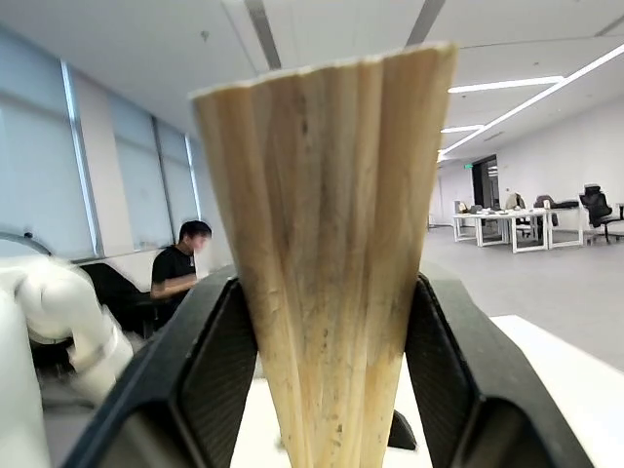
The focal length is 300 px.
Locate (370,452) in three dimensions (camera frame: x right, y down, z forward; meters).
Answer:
(0.016, 0.070, 0.101)

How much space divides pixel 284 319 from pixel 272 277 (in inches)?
0.48

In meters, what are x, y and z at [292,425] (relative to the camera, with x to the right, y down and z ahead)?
(-0.010, 0.057, 0.095)

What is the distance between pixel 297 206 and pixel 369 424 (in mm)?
74

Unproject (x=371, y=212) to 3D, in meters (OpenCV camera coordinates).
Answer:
(0.010, -0.008, 0.063)

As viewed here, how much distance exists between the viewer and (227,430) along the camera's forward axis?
0.216ft

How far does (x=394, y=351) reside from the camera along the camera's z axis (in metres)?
0.08

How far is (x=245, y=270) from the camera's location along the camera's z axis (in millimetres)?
71

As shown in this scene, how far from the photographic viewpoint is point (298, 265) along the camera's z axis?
68 mm

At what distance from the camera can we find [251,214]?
0.211 ft

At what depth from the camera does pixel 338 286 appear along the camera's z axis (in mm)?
70

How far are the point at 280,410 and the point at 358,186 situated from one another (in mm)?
75

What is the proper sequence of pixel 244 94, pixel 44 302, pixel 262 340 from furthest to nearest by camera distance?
pixel 44 302, pixel 262 340, pixel 244 94

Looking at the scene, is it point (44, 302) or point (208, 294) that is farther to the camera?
point (44, 302)

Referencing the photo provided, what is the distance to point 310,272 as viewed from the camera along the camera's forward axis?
0.226ft

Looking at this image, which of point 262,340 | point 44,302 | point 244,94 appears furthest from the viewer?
point 44,302

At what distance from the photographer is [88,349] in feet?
0.99

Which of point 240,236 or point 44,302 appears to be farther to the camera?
point 44,302

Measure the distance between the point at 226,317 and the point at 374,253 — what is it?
0.120ft

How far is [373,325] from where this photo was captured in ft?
0.25

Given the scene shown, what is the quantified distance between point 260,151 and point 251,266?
0.086ft

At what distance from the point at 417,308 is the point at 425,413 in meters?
0.02
